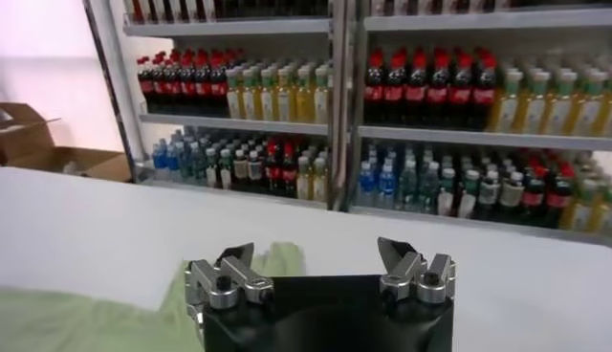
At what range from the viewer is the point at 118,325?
323 millimetres

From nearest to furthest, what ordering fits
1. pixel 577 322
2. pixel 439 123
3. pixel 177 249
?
pixel 577 322 → pixel 177 249 → pixel 439 123

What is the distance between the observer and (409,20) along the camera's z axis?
3.220 feet

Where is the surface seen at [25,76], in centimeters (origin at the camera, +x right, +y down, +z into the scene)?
(-210.4, -76.6, 233.2)

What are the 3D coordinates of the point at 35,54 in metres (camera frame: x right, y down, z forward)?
(-1.924, -0.882, 2.214)

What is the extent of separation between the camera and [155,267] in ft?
1.32

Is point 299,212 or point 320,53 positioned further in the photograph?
point 320,53

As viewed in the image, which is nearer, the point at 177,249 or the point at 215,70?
the point at 177,249

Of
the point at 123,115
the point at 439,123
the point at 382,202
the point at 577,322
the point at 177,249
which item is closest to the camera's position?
the point at 577,322

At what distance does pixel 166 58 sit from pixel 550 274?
1.50 meters

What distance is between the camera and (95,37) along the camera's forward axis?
1206 mm

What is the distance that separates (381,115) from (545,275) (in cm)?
84.4

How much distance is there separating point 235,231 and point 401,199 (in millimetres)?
878

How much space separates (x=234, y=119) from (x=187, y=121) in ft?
0.71

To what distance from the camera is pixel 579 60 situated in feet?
3.56

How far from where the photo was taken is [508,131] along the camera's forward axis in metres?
1.03

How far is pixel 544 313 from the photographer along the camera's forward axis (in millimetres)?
327

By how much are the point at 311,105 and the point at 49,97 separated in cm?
230.1

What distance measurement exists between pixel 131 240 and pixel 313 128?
0.83 meters

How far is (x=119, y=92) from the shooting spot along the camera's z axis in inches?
83.39

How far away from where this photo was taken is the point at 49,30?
2.09m

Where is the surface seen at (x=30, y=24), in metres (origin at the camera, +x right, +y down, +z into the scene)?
(-1.872, -1.038, 2.115)

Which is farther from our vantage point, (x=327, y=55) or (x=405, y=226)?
(x=327, y=55)
